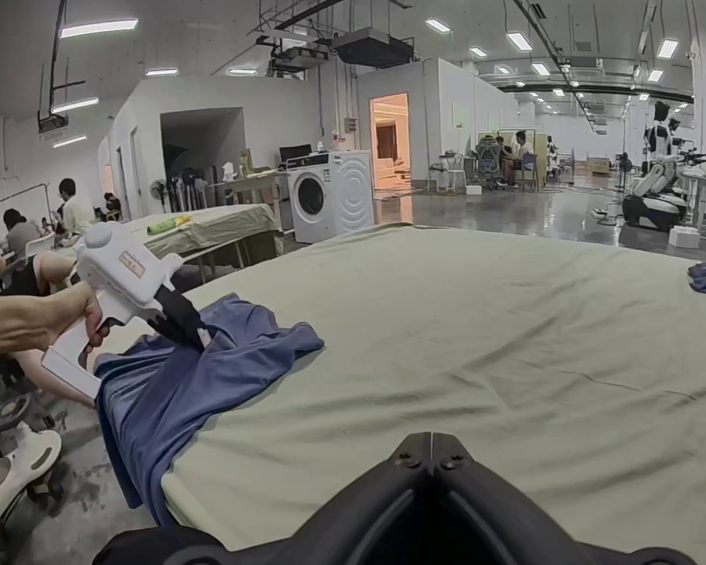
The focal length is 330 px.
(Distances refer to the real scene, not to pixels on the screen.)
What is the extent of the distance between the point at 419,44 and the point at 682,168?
6.375 meters

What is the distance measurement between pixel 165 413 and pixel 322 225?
2.733 m

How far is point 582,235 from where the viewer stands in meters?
2.756

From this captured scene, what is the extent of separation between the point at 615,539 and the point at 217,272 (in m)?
2.449

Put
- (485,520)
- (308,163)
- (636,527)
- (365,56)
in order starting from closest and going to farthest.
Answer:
(485,520) → (636,527) → (308,163) → (365,56)

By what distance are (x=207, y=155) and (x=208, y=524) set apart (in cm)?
846.0

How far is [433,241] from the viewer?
1.022 metres

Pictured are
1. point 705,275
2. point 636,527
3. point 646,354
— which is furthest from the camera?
point 705,275

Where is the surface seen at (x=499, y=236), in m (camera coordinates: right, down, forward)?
(0.473, -0.157, 1.013)

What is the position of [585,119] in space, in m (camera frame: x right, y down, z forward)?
(4.822, -3.725, 5.511)

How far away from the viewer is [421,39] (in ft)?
21.018

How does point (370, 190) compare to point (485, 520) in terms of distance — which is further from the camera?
point (370, 190)

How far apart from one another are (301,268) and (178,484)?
68.8cm

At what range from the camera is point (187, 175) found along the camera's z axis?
5.846m

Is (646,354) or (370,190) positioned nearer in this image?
(646,354)

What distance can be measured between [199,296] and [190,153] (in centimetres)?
807.7

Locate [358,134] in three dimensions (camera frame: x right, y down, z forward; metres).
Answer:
(0.011, -3.585, 7.686)

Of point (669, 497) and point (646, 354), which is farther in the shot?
point (646, 354)

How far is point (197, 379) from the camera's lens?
404 mm

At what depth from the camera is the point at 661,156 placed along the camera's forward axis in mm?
2352

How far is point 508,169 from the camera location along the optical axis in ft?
19.952

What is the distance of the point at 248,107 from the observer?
21.210 ft

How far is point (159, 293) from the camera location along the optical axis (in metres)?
0.411
